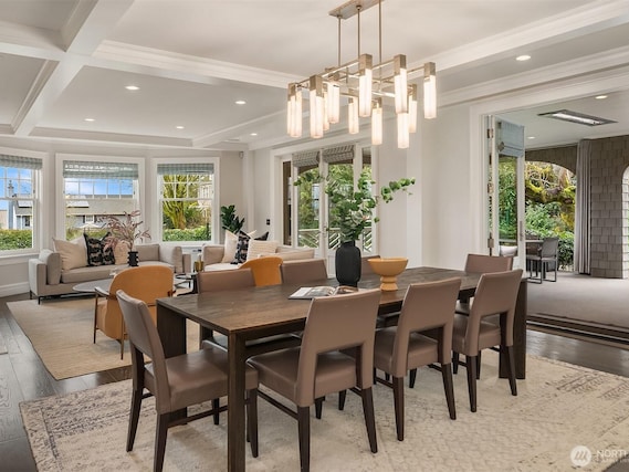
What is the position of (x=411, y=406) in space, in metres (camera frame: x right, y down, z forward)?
(0.62, 1.08, 2.98)

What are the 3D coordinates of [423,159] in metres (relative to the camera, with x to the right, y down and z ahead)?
(1.28, -0.89, 5.48)

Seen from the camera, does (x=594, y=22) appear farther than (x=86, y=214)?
No

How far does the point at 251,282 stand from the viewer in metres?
3.26

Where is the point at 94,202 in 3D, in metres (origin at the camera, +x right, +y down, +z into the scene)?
(-3.90, -0.59, 8.38)

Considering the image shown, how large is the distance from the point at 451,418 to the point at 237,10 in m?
2.94

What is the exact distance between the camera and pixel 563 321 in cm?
512

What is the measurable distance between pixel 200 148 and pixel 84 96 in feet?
11.3

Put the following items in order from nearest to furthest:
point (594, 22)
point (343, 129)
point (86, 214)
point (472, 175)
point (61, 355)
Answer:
point (594, 22)
point (61, 355)
point (472, 175)
point (343, 129)
point (86, 214)

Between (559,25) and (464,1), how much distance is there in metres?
0.78

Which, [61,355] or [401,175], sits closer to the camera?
[61,355]

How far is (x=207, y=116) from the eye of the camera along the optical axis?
6.59 metres

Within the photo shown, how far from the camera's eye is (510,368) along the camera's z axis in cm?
311

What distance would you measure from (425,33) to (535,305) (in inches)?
157

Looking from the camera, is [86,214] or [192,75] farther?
[86,214]

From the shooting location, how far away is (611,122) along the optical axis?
763 cm

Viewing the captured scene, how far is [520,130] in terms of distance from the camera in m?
5.92

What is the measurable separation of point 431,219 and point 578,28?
267 centimetres

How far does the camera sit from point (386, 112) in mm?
5907

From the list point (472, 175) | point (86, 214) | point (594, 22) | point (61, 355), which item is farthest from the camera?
point (86, 214)

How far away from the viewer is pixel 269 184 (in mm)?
8726

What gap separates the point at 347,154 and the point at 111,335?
4.20 metres

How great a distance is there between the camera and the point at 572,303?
20.3ft
